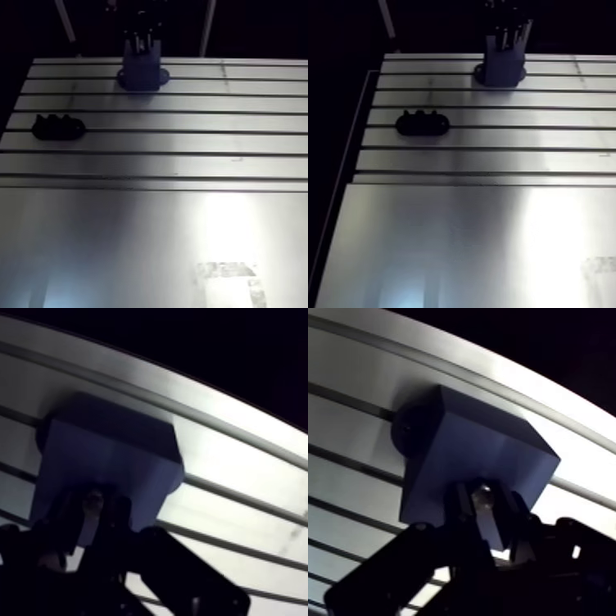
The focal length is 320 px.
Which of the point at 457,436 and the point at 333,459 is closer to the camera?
the point at 457,436

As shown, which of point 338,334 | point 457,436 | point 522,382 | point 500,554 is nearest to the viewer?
point 457,436

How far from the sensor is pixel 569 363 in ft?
0.743

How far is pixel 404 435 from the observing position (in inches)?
8.82

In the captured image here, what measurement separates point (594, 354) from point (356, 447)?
20.4 centimetres

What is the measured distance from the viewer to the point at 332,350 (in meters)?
0.204

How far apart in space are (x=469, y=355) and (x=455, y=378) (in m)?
0.020

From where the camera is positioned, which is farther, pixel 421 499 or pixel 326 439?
pixel 326 439

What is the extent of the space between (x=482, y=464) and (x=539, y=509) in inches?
4.96

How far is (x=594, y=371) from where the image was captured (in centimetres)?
23.0

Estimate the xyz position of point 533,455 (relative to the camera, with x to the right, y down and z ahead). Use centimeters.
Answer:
(4.1, -0.4, 17.7)

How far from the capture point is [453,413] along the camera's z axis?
16.6 cm

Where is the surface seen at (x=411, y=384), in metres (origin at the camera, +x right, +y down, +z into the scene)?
(-0.036, -0.056, 0.222)

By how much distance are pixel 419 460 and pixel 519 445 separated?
0.194 ft

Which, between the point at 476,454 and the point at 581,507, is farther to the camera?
the point at 581,507

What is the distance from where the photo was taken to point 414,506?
0.181m

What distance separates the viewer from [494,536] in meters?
0.188

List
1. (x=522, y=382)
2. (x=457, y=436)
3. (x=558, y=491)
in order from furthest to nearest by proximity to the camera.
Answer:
(x=558, y=491), (x=522, y=382), (x=457, y=436)

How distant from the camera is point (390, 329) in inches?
8.00

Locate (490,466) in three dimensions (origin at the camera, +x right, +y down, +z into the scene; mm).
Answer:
(16, 3, 177)

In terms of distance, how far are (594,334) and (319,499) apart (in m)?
0.269

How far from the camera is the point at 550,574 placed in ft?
0.313

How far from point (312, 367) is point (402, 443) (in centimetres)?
9.0
